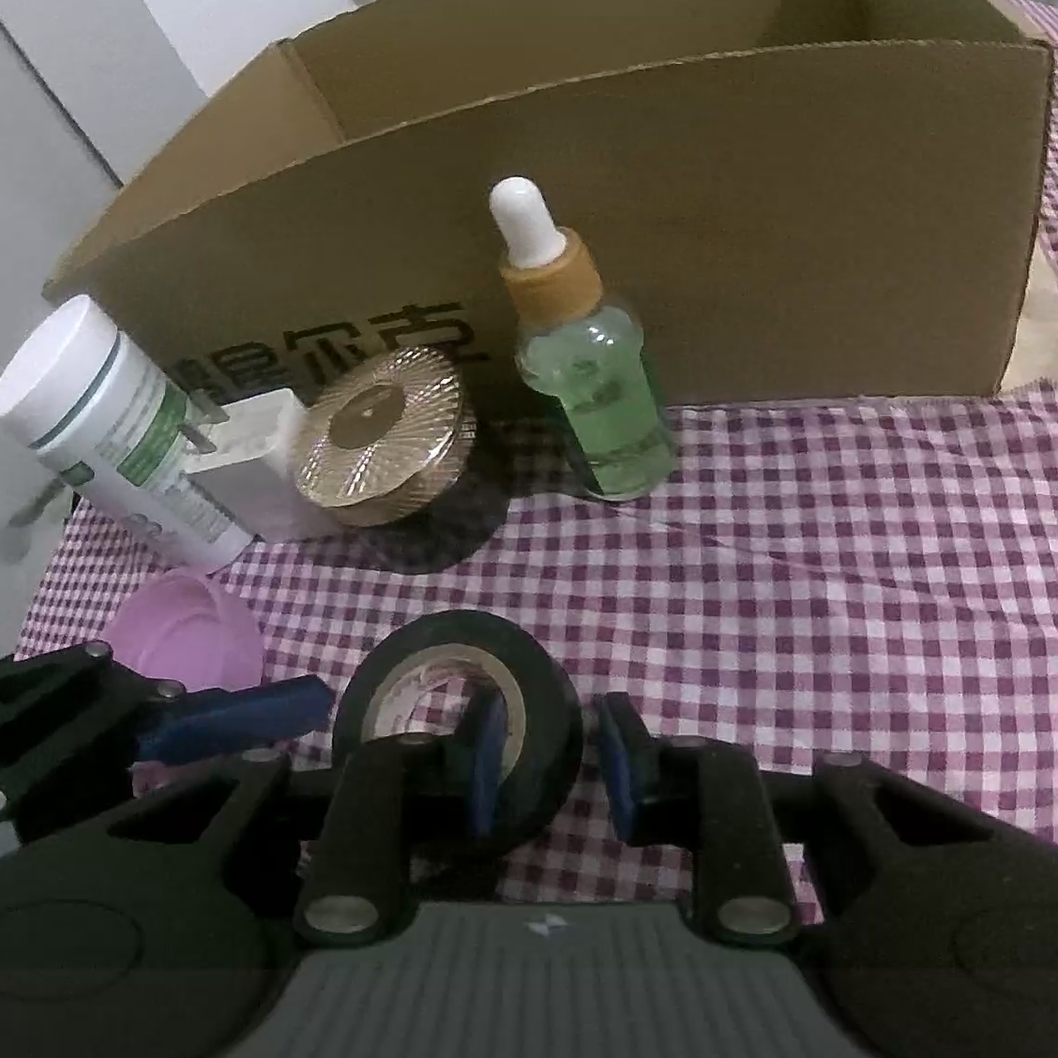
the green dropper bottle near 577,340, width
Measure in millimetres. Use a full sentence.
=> Side to side, the width of the green dropper bottle near 577,340 is about 32 mm.
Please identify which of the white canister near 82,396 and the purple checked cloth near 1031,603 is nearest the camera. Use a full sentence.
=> In the depth comparison of the white canister near 82,396 and the purple checked cloth near 1031,603, the closer one is the purple checked cloth.
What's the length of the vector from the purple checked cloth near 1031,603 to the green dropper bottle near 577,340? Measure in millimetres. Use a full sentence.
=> A straight line from the purple checked cloth near 1031,603 to the green dropper bottle near 577,340 would be 141 mm long.
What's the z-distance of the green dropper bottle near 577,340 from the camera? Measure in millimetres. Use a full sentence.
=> The green dropper bottle near 577,340 has a depth from the camera of 173 mm.
